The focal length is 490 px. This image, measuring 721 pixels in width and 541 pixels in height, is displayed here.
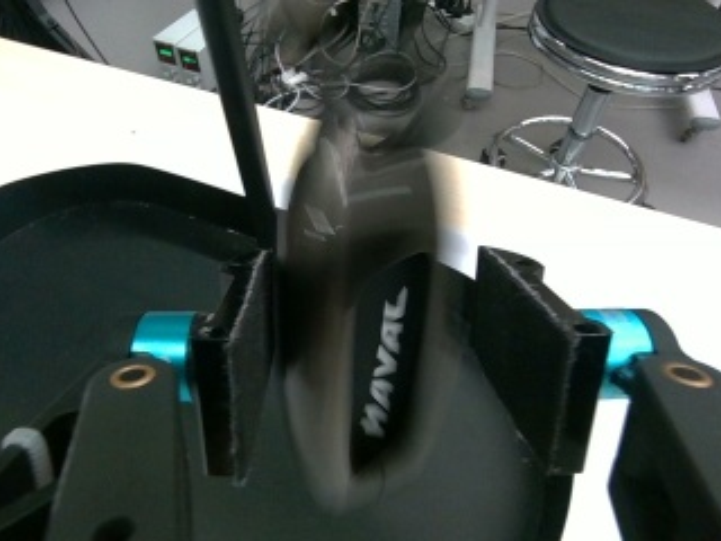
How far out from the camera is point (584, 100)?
3.408 ft

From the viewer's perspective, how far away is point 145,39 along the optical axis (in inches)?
58.92

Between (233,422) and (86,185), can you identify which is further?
(86,185)

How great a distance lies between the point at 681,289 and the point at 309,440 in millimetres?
259

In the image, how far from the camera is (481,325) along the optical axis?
10.8 cm

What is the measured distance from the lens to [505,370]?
0.095 meters

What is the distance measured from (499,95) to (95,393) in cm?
163.5

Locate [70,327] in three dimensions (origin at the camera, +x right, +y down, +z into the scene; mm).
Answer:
(-139, 28, 223)

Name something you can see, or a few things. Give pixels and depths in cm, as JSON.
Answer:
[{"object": "tray floor", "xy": [16, 294], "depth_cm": 23.2}]

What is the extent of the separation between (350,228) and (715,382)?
0.058 meters

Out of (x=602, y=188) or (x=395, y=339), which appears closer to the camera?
(x=395, y=339)

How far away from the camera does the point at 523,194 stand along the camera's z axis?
319 mm

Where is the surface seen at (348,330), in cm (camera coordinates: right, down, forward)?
(-0.2, 1.1, 9.0)

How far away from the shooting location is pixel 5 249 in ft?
0.811

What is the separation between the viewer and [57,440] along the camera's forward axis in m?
0.065

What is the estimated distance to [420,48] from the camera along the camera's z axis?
1.684m

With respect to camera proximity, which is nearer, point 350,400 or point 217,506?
point 350,400

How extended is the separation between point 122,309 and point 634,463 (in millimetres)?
222
